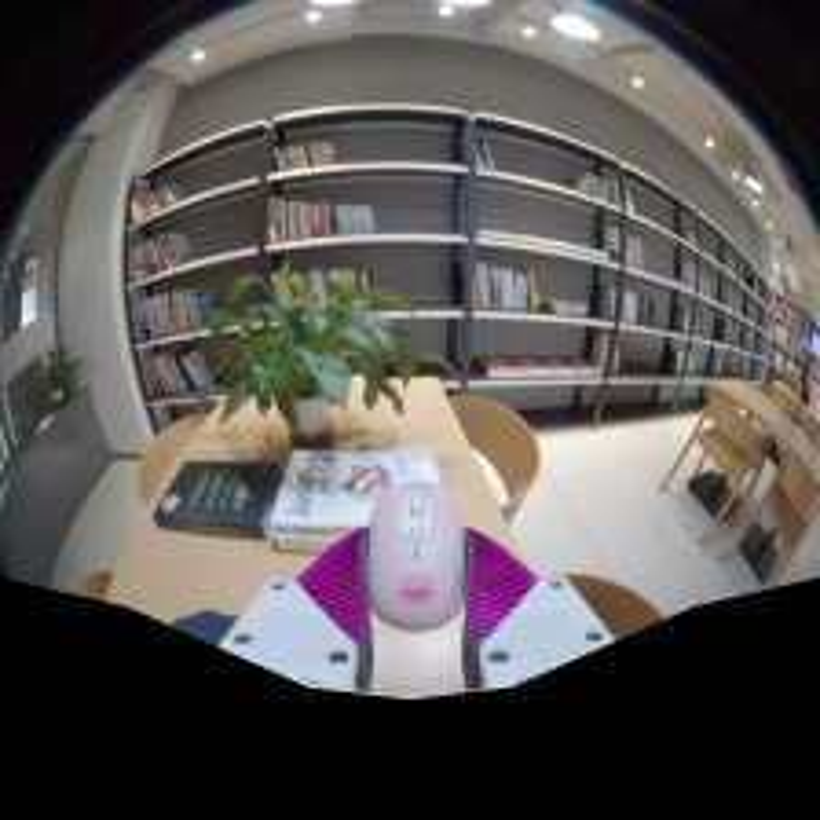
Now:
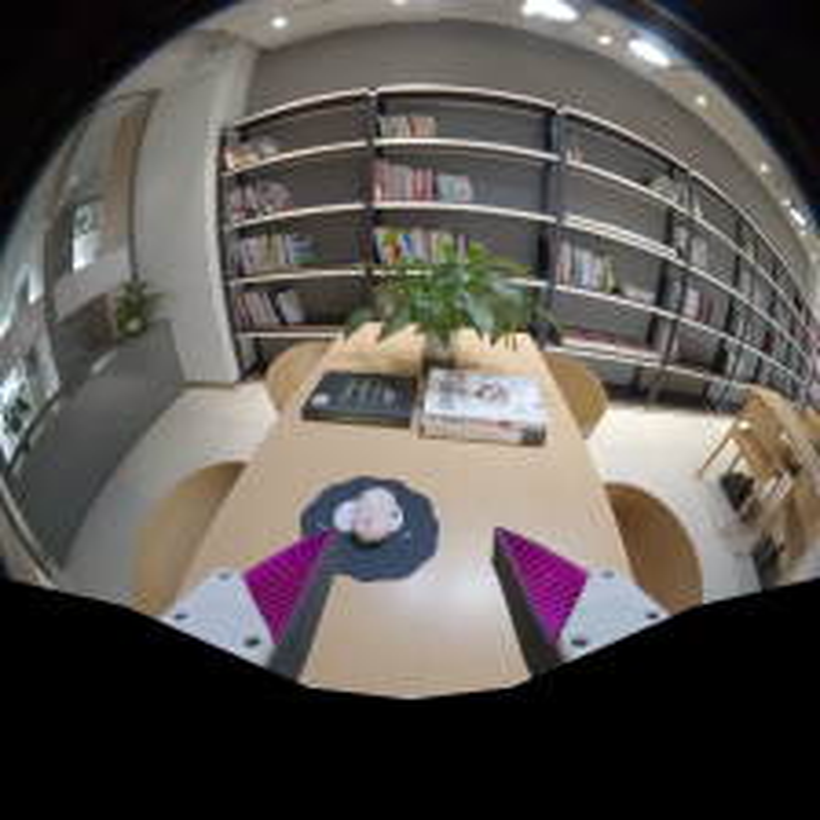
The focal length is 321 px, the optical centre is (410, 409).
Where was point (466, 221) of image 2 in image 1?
[368, 254]
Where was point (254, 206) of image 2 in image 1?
[155, 261]
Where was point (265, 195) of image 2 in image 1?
[165, 248]
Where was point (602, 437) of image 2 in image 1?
[547, 472]
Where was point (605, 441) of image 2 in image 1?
[551, 474]
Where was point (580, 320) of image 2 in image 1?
[505, 346]
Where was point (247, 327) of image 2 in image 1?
[158, 394]
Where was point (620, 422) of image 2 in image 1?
[566, 450]
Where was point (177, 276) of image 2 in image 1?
[92, 341]
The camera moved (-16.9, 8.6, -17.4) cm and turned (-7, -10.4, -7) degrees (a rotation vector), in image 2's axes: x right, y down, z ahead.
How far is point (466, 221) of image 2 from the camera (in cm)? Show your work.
Match in image 1: (368, 254)
Lens distortion: too large to triangulate
Depth by eye ≈ 185.5 cm
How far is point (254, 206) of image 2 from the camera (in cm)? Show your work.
Match in image 1: (155, 261)
Lens distortion: too large to triangulate
Depth by eye ≈ 167.2 cm
